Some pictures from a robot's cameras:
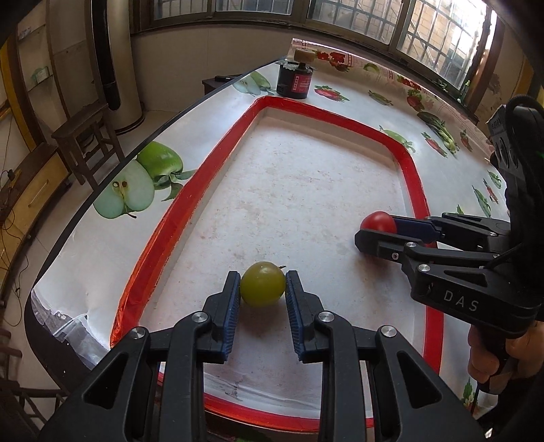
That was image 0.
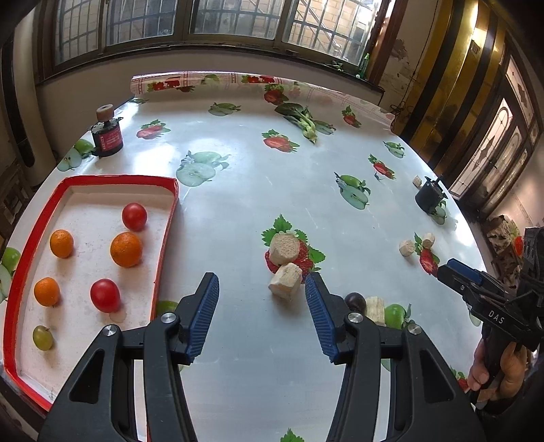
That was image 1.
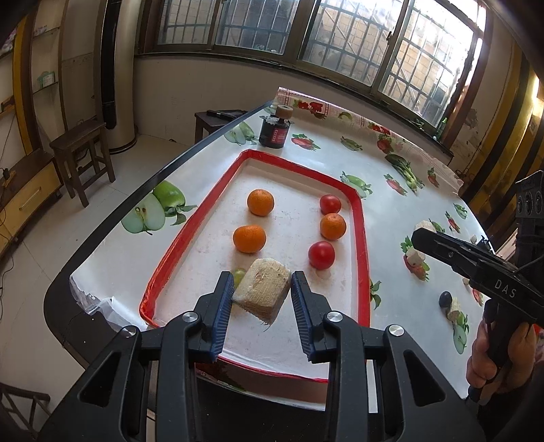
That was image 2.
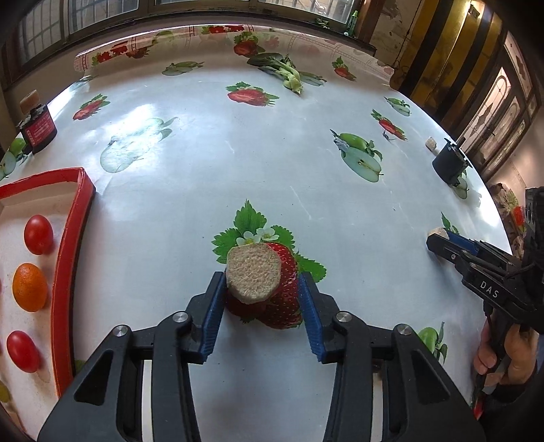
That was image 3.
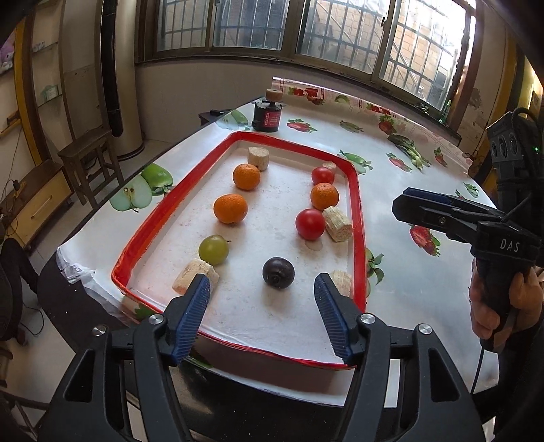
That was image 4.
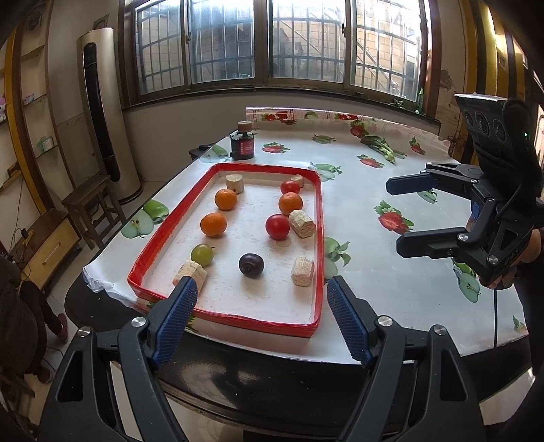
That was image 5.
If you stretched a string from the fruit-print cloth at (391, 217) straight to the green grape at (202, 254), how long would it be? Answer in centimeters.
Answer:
31.2 cm
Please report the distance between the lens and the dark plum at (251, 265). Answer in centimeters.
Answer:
22.2 cm
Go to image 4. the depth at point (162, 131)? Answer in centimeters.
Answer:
176.4 cm
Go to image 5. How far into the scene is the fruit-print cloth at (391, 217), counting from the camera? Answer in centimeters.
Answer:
31.9 cm
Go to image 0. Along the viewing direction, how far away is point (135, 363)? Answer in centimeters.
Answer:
4.9 cm
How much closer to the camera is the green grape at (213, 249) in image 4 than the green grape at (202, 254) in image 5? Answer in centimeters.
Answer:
5.7 cm
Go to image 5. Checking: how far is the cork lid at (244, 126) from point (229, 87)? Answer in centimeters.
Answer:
127.3 cm
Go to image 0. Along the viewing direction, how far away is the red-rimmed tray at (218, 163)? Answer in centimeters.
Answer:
16.8 cm
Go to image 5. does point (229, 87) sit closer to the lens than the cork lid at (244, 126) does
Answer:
Nope
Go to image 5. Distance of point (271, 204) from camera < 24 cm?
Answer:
Nope
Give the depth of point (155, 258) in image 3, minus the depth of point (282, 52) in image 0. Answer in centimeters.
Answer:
-88.8 cm
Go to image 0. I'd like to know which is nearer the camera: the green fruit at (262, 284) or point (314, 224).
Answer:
The green fruit at (262, 284)
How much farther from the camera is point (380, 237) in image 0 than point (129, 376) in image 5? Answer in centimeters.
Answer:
8.7 cm
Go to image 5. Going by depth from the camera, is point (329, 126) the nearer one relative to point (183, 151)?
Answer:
Yep
